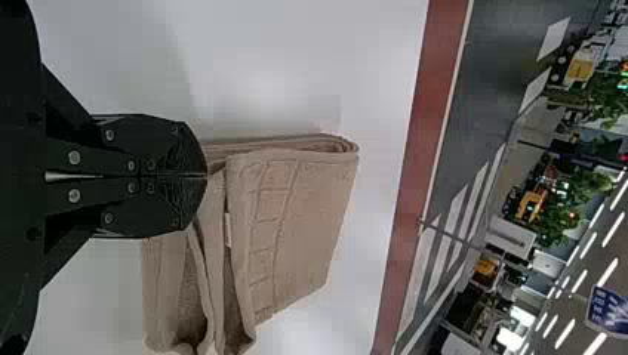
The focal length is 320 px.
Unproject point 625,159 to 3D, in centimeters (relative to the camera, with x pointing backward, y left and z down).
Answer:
(-502.4, -492.3, -27.2)

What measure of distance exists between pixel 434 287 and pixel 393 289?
95.28 inches

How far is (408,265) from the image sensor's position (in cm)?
398.4

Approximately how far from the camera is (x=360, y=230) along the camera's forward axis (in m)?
0.514

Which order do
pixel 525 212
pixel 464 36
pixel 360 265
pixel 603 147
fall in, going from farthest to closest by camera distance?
pixel 525 212 → pixel 603 147 → pixel 464 36 → pixel 360 265

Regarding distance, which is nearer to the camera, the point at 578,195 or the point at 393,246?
the point at 393,246

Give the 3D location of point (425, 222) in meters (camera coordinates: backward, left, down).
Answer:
(-3.615, -1.260, 0.525)

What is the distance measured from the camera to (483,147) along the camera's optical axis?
4.794m

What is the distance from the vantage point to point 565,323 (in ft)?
30.197

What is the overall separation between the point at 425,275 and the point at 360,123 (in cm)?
506.9

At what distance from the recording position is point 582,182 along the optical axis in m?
11.250

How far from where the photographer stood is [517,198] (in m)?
8.373

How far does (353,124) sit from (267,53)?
0.507 ft

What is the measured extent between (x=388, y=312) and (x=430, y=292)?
6.306ft

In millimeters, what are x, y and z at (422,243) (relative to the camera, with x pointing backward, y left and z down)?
(-4090, -1388, 860)

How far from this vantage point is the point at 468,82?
322.1 centimetres

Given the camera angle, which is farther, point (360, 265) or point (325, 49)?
point (360, 265)

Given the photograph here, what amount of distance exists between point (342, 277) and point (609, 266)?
10.710 m

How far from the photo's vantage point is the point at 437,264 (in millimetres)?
5250

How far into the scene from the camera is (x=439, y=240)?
15.434 feet

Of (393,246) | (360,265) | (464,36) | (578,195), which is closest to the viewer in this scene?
(360,265)

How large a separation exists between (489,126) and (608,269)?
6628mm

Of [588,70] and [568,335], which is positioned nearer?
[588,70]
